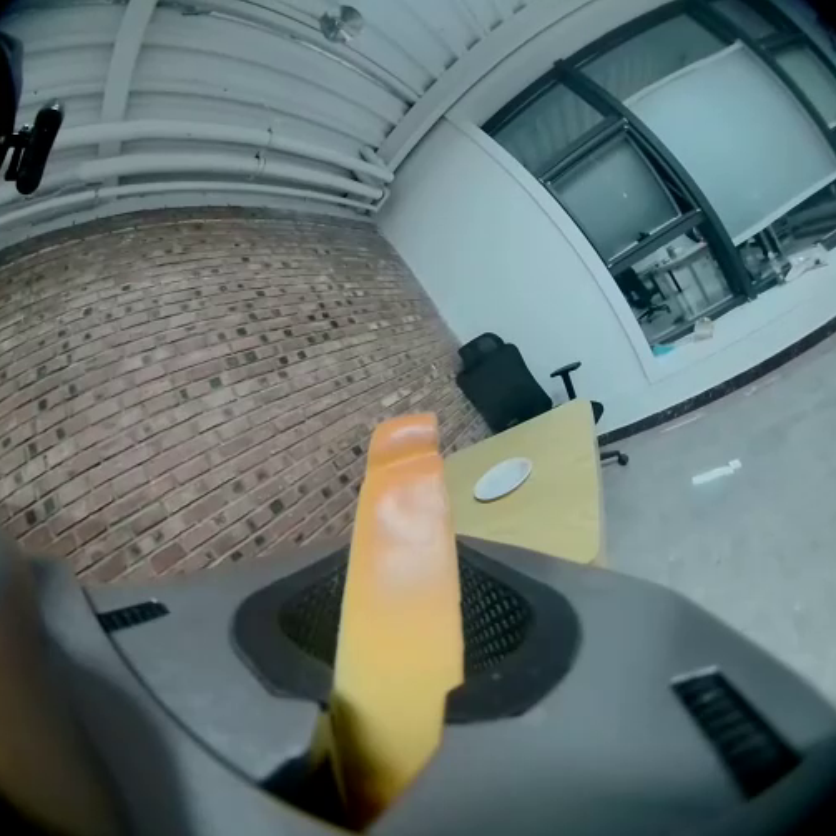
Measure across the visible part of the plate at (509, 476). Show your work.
Real span ≈ 15.0 cm
Opposite edges: (474, 493), (531, 464)
Apparent span = sqrt((531 - 474)^2 + (493 - 464)^2) = 64 px
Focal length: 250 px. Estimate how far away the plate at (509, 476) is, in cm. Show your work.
Depth = focal length * real span / apparent span = 250 * 15.0 / 64 = 58.6 cm
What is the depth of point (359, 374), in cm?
119.0
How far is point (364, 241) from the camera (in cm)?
170.7
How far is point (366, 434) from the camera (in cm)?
109.1
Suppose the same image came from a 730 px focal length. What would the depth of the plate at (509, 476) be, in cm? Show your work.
Depth = focal length * real span / apparent span = 730 * 15.0 / 64 = 171.1 cm
